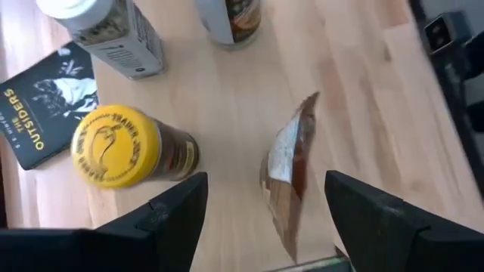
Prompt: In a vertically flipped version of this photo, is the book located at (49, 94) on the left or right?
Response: left

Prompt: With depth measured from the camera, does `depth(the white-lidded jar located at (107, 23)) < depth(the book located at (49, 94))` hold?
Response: yes

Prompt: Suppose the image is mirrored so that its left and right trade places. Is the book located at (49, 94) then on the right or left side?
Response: right

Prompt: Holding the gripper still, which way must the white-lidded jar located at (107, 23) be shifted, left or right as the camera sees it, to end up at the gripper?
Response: right

